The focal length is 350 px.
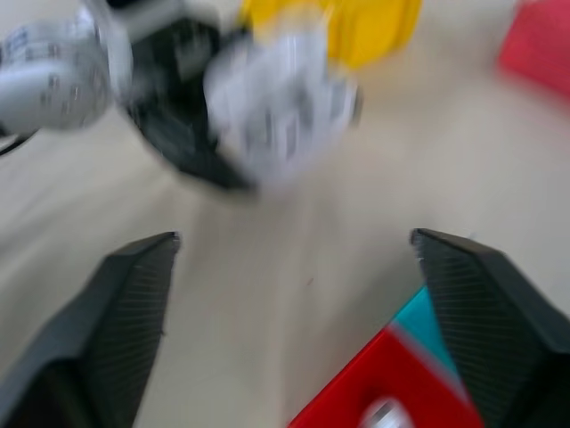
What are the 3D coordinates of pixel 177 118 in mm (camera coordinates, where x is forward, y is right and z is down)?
(174, -51, -47)

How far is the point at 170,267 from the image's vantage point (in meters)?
0.097

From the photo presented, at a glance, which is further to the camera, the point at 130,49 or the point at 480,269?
the point at 130,49

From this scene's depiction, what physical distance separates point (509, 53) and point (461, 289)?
1.227 ft

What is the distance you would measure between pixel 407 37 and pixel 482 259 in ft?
1.196

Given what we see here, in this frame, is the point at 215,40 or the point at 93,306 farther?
the point at 215,40

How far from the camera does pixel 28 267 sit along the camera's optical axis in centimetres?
25.4

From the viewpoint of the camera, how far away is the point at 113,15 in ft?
0.540

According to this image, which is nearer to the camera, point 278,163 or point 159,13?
point 278,163

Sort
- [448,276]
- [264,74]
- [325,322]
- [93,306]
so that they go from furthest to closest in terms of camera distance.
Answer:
[325,322] → [264,74] → [448,276] → [93,306]

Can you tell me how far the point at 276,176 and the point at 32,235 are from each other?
23.4 centimetres

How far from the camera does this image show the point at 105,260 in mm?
75

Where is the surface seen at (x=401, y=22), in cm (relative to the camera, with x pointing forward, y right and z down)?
(35.1, 11.9, -19.1)

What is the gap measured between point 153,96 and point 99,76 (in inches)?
2.74

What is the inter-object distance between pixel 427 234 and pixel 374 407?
11.9 centimetres

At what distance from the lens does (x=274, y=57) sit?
125 mm

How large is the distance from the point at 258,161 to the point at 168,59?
0.081m

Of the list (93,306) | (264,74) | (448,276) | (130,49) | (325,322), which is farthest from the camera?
(325,322)

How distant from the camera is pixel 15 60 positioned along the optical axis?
0.659 feet

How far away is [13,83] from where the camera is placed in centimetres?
19.6

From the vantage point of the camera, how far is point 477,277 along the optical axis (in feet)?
0.237

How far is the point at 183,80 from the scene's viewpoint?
175 mm

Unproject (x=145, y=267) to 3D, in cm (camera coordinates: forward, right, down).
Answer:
(7.8, -3.0, 1.2)
